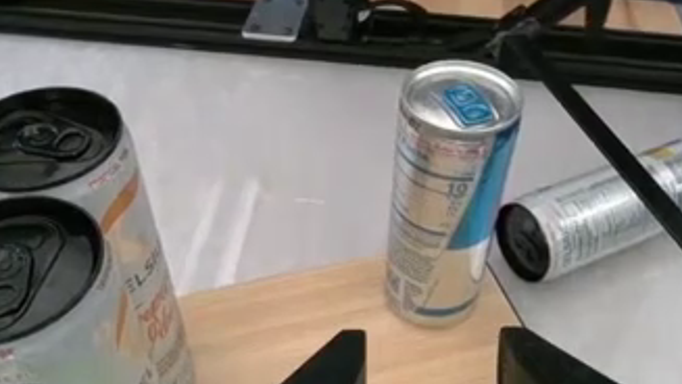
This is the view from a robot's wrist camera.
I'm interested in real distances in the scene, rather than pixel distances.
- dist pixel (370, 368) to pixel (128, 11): 46.7cm
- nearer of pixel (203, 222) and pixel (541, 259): pixel (541, 259)
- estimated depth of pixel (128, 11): 65.9cm
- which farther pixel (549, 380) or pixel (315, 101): pixel (315, 101)
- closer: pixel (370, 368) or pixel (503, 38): pixel (370, 368)
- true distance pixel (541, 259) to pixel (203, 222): 22.8cm
